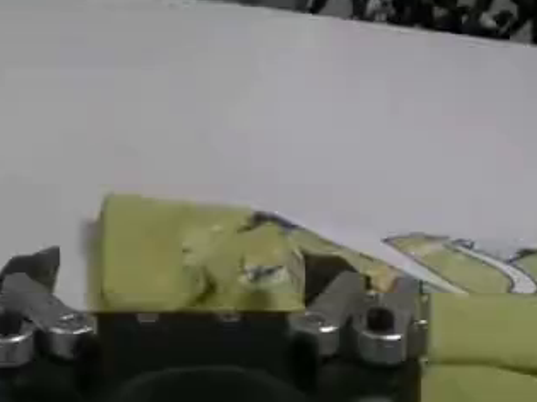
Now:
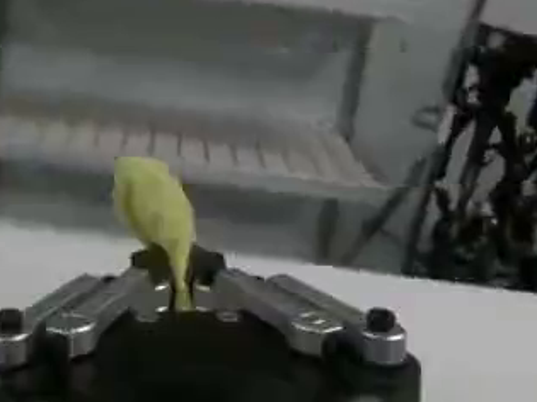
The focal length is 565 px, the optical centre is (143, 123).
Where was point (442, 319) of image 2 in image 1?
[249, 28]
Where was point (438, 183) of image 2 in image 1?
out of view
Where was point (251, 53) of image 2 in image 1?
out of view
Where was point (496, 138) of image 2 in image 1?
out of view
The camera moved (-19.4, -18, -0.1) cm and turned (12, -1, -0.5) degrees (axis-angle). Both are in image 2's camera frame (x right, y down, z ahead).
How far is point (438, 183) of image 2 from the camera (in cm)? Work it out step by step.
In image 1: out of view, so can't triangulate
Estimated depth ≈ 132.7 cm
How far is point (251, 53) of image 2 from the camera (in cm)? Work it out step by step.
In image 1: out of view, so can't triangulate
Estimated depth ≈ 142.5 cm
